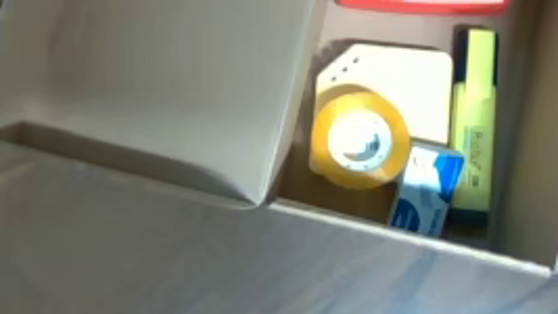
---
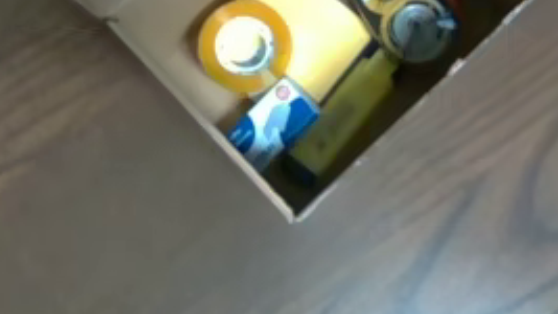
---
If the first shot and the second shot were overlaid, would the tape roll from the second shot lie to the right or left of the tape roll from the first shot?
left
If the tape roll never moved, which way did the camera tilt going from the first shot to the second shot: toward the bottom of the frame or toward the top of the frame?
toward the bottom of the frame
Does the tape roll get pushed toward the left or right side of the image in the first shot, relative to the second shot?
right
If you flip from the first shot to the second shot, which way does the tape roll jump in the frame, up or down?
up
